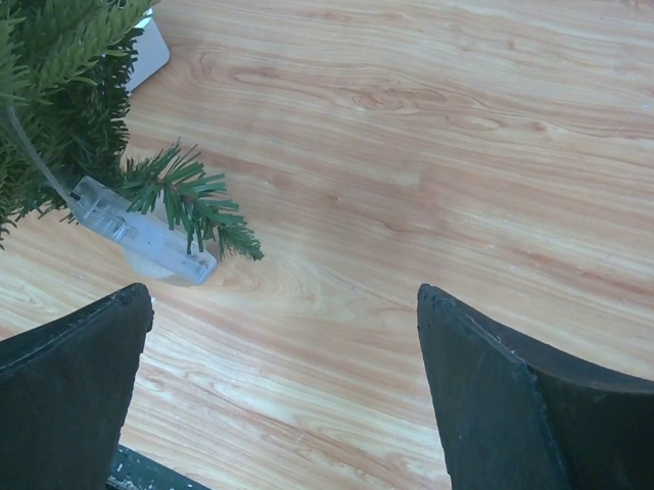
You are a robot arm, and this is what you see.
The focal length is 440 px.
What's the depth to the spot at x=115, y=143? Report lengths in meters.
0.216 m
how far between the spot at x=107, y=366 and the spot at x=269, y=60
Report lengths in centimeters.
38.7 cm
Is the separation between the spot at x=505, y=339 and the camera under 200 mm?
yes
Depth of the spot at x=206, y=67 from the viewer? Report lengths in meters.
0.441 m
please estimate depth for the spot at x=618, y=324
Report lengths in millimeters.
339 mm
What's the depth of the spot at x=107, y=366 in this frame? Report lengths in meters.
0.113 m
